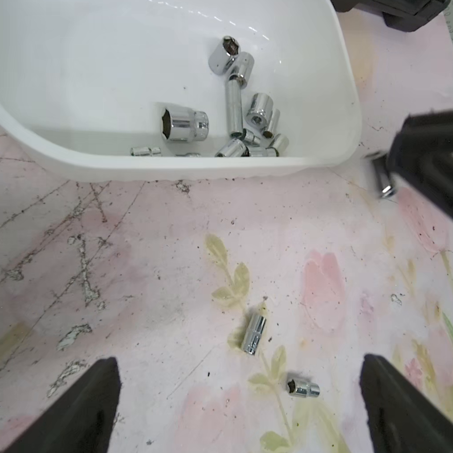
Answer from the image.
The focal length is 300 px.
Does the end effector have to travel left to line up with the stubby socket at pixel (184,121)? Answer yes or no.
Yes.
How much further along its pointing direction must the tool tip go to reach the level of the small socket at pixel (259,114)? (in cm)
Something like 19.8 cm.
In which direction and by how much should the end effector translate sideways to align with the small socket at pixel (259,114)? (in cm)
Estimate: 1.6 cm right.
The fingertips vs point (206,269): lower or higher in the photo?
In the photo, the fingertips appear lower than point (206,269).
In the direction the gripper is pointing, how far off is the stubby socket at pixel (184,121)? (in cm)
15.4 cm or so.
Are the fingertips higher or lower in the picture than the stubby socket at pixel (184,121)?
In the picture, the fingertips appear lower than the stubby socket at pixel (184,121).
